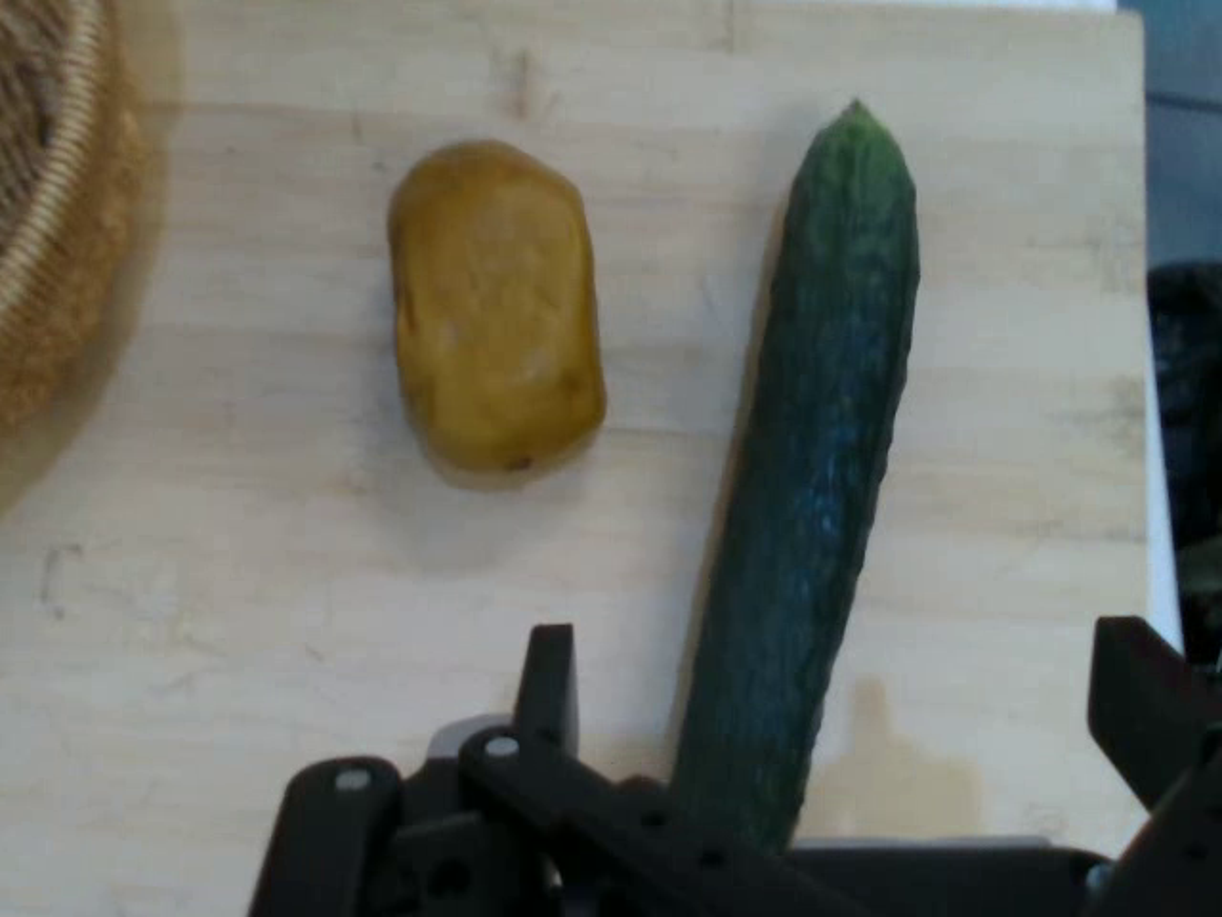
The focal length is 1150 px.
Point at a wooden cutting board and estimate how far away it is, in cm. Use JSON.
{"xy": [231, 633], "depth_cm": 33.6}
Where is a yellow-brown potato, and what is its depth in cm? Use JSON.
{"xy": [499, 308], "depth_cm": 29.7}
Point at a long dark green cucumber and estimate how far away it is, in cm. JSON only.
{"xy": [812, 497], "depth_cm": 29.8}
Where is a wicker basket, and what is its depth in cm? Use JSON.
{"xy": [58, 230], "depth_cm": 28.4}
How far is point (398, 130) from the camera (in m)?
0.363
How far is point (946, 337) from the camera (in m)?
0.345
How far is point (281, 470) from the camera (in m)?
0.344
